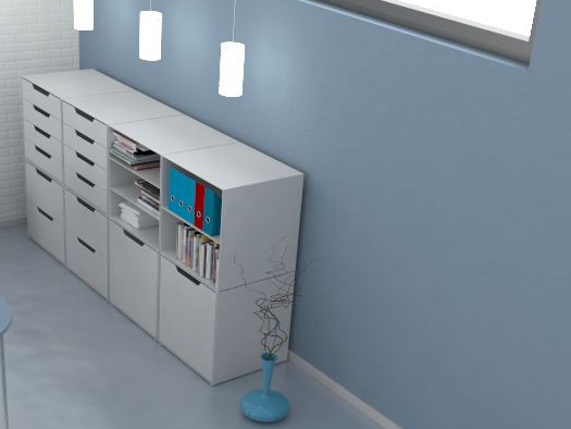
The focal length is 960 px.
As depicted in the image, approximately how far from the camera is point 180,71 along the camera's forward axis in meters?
5.94

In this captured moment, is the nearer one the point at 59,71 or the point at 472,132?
the point at 472,132

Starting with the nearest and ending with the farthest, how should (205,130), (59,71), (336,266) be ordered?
(336,266) → (205,130) → (59,71)

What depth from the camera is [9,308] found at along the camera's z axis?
431cm

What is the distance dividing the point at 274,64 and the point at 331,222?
2.95 feet

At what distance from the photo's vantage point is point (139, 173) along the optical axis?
5.47 metres

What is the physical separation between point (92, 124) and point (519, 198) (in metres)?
2.76

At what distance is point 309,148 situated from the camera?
16.7ft

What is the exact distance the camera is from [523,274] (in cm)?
411

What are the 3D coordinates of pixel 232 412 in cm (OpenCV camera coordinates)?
(-28, 104, 502)

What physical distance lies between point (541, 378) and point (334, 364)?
141 cm

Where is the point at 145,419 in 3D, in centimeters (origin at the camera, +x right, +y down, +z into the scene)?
(-72, 105, 490)

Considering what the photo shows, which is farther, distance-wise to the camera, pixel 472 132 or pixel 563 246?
pixel 472 132

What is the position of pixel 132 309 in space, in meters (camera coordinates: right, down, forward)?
(-0.92, 0.58, 5.81)

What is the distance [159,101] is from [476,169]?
2617 millimetres

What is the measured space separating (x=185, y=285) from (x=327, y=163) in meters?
1.04

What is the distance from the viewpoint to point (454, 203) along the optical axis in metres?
4.36

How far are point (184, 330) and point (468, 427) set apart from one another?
1.70 metres

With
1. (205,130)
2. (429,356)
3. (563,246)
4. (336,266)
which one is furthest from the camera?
(205,130)

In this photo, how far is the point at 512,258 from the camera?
4139 mm

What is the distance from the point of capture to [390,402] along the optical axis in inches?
194

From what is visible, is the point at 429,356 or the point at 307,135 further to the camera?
the point at 307,135

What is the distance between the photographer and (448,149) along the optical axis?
4.33 m
